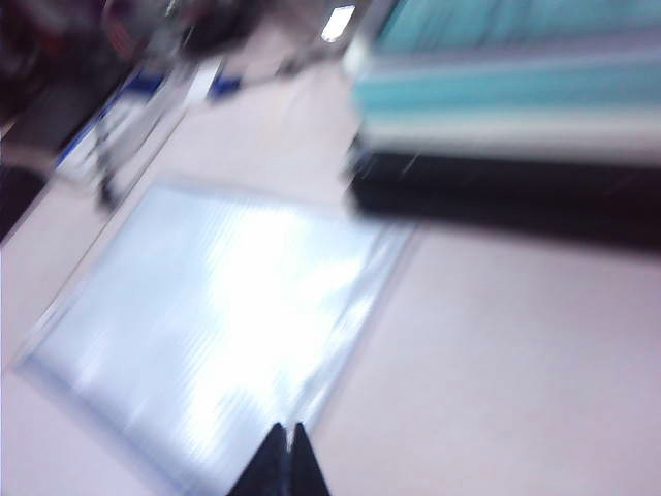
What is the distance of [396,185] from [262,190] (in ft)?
0.522

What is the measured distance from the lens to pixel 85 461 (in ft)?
1.205

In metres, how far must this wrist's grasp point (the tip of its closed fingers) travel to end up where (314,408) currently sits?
0.222

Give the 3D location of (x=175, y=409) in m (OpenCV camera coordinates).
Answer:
(-0.121, 0.123, 0.355)

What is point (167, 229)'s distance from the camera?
0.484 m

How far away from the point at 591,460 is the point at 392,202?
0.661 ft

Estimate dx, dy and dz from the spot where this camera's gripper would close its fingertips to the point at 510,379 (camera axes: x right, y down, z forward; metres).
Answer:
(0.107, 0.038, 0.169)

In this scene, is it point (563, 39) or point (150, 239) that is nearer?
point (563, 39)

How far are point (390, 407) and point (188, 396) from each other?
0.162 meters

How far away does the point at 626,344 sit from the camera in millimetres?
249

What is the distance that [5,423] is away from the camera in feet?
1.420

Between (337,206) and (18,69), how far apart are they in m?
0.813

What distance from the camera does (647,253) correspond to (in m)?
0.271

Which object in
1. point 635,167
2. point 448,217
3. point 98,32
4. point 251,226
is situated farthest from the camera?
point 98,32

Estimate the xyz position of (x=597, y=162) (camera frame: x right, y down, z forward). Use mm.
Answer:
(146, -47, 265)

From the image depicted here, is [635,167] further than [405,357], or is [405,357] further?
[405,357]

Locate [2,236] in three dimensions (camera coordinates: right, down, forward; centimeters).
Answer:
(-45.0, -1.4, 63.5)

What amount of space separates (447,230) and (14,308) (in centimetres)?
48.8

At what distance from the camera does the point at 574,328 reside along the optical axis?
0.870 ft

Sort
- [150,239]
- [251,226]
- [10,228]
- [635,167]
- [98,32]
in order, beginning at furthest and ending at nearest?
[98,32] > [10,228] > [150,239] > [251,226] > [635,167]

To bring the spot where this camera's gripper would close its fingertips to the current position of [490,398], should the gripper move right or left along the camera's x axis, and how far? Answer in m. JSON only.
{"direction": "right", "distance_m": 0.095}

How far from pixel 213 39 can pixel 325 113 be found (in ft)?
0.894

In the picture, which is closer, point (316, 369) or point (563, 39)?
point (563, 39)

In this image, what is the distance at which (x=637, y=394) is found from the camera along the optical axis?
0.771 ft

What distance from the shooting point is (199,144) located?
55.2 centimetres

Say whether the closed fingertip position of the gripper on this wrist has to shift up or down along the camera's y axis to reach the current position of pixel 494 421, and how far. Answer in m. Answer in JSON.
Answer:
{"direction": "down", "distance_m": 0.058}

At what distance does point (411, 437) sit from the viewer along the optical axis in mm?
271
